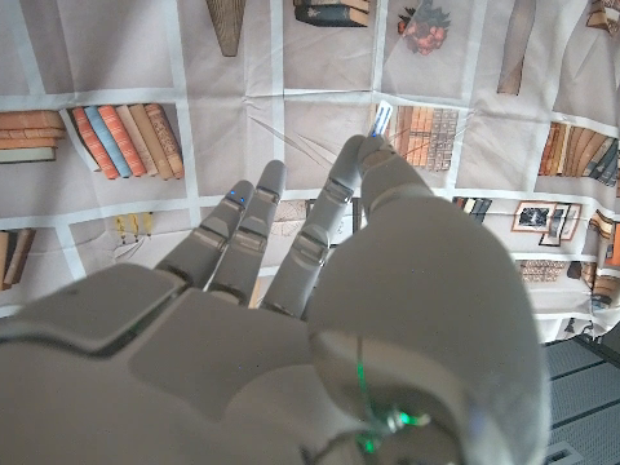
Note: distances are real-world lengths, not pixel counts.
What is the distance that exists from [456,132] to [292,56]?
343 millimetres

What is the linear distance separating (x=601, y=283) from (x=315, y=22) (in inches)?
38.81

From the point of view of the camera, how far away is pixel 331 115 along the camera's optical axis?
20.05 inches

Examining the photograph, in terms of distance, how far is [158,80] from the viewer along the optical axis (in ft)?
1.434

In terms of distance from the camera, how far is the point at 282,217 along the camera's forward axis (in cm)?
54.5

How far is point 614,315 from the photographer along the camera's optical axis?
0.818 metres

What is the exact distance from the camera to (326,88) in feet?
1.622

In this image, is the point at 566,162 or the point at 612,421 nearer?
the point at 566,162

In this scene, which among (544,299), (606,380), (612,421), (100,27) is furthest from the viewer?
(606,380)

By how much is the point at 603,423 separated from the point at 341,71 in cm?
196.3

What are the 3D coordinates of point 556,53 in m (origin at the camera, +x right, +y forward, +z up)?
(0.487, 0.582, 0.326)

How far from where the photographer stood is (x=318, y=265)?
0.127 meters

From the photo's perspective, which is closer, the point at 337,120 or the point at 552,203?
the point at 337,120

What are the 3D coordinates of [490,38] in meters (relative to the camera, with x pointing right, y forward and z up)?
(0.328, 0.537, 0.327)

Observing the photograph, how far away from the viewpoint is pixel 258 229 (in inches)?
5.39

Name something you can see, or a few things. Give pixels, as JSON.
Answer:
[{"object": "clear screen protector", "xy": [379, 119]}]

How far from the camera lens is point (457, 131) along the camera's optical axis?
0.573m

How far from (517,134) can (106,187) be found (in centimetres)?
78.5
